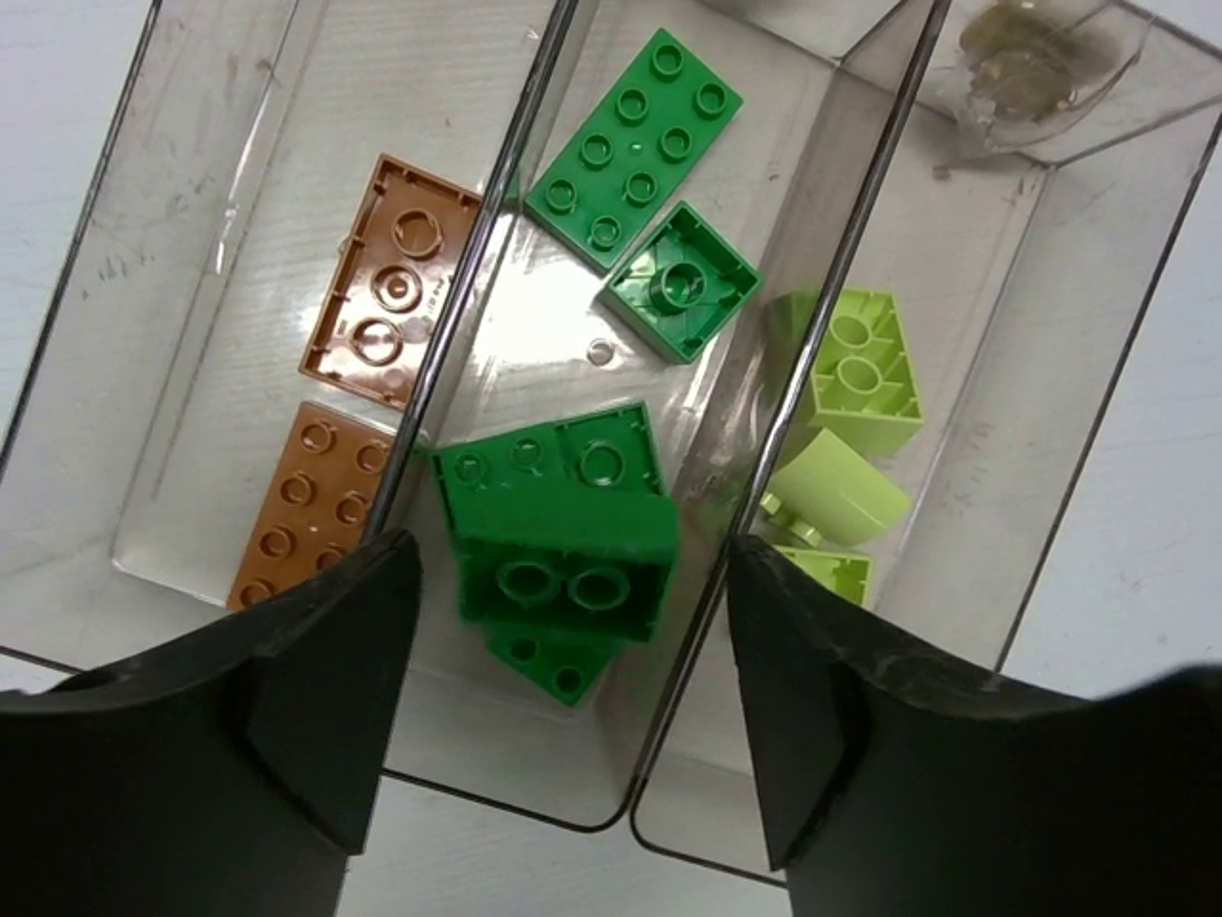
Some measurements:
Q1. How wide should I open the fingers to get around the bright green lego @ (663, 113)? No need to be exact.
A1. 31 mm

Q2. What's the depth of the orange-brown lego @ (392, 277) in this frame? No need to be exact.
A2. 211 mm

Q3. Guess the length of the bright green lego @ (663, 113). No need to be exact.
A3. 65 mm

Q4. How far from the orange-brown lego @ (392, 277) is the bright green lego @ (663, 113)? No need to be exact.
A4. 90 mm

